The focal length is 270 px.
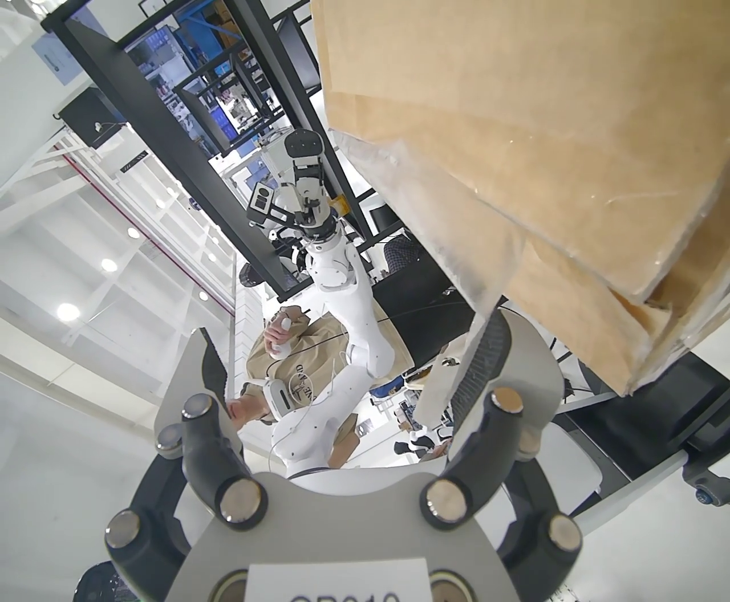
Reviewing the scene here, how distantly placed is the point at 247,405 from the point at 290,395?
5.98 inches

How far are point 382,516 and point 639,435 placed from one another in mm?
817

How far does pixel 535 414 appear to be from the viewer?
75mm

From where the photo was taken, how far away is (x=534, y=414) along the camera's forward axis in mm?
75

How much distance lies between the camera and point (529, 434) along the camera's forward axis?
7.4 cm

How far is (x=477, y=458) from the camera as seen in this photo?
0.064 m

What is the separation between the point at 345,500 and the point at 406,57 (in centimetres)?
16.6

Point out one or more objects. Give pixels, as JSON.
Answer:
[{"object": "loose clear tape", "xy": [457, 245]}]

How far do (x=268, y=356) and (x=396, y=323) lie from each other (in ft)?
1.486

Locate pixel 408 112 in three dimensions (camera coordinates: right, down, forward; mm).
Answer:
(25, -95, 130)

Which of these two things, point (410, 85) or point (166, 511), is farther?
point (410, 85)

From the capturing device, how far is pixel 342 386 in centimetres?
63.8

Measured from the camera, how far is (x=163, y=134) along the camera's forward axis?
62.4 centimetres

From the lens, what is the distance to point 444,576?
1.83 inches

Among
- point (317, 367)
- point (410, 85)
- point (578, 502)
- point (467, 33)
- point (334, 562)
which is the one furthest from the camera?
point (317, 367)

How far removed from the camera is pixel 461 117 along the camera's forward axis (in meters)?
0.100

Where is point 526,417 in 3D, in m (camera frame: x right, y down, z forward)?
(0.047, 0.032, 0.075)

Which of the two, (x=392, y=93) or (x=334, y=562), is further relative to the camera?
(x=392, y=93)
